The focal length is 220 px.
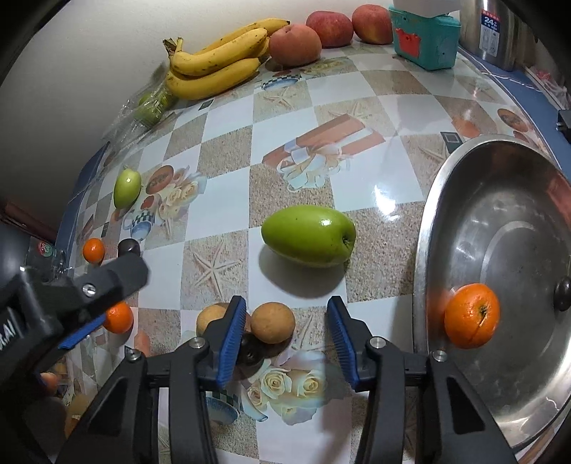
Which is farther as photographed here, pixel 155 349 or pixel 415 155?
pixel 155 349

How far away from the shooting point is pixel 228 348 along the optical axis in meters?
0.080

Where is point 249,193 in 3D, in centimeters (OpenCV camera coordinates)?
(-2.9, -4.4, 17.9)

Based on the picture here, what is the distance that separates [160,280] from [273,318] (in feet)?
0.425

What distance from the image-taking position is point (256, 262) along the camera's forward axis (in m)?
0.158

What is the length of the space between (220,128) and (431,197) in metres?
0.230

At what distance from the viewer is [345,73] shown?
0.641ft

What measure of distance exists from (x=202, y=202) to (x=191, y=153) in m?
0.085

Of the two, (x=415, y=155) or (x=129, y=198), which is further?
(x=129, y=198)

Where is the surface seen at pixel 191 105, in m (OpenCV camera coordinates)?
(-0.151, -0.229, 0.281)

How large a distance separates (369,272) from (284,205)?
0.080m

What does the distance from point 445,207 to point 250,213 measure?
0.461ft

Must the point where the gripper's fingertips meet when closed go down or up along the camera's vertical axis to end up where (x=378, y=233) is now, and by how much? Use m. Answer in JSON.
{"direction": "up", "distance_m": 0.045}

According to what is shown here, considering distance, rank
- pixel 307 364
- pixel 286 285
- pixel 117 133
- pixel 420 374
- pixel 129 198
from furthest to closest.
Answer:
pixel 117 133 > pixel 129 198 > pixel 286 285 > pixel 307 364 > pixel 420 374

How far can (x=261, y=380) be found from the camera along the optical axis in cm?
12.9

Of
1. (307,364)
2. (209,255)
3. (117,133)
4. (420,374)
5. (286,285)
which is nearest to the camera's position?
(420,374)

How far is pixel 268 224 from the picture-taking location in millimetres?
132

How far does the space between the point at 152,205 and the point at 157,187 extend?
2.5 centimetres

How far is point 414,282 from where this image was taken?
0.300 ft

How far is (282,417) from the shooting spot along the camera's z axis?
0.116 metres

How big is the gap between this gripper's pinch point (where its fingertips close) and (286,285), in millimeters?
19

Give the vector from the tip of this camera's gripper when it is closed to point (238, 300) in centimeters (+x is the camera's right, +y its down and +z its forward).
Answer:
(-2.6, -0.7, -1.4)

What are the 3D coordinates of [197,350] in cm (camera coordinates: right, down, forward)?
(-3.2, 3.9, 7.0)

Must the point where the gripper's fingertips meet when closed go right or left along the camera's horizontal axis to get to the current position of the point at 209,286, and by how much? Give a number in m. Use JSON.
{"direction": "left", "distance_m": 0.060}

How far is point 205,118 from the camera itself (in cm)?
24.3

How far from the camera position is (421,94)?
155 mm

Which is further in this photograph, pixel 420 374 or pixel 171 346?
pixel 171 346
